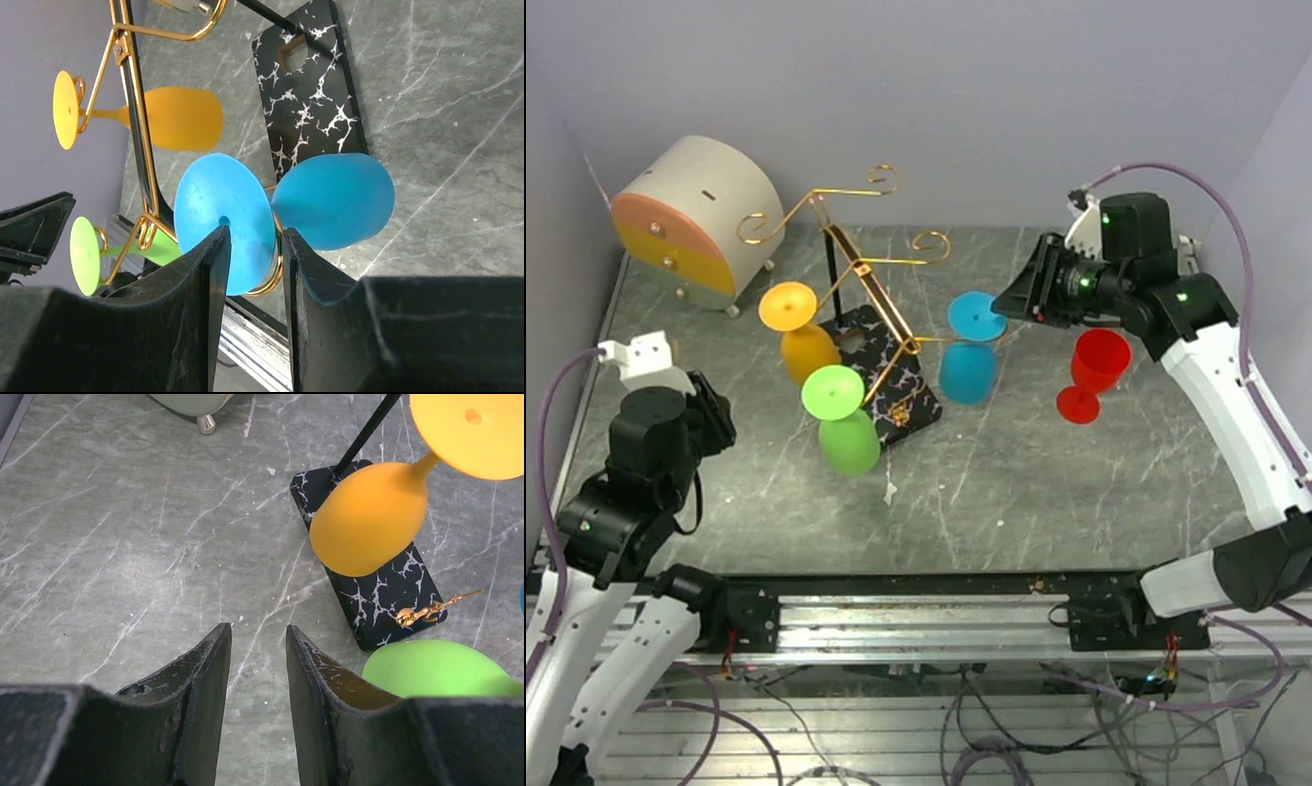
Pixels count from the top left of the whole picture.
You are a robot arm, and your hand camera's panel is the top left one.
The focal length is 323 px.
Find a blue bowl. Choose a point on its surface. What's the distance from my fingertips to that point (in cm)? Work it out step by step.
Where the fingertips would meet: pixel (261, 229), depth ≈ 14.9 cm
Blue bowl: pixel (336, 200), depth ≈ 21.4 cm
Ahead = object depth - fingertip depth = 21.4 - 14.9 = 6.5 cm
Right of the fingertips ≈ 4.8 cm
Down from the fingertips ≈ -1.2 cm
Straight-line distance = √(ahead² + right² + down²) = √(6.5² + 4.8² + (-1.2)²) = 8.2 cm
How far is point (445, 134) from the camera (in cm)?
36.3
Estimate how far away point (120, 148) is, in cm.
79.4
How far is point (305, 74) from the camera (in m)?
0.45
